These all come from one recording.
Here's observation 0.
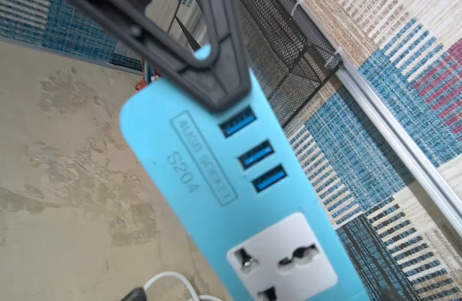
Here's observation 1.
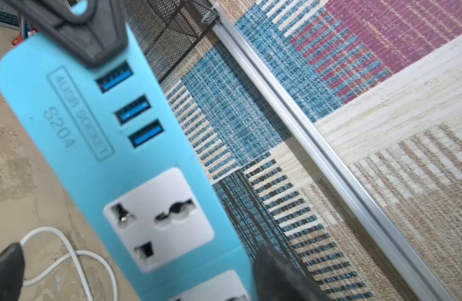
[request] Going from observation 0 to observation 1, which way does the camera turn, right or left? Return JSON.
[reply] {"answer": "right"}
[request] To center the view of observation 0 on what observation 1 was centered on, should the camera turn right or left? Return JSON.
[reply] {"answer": "right"}
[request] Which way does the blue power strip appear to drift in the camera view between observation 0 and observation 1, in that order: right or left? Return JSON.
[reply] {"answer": "left"}
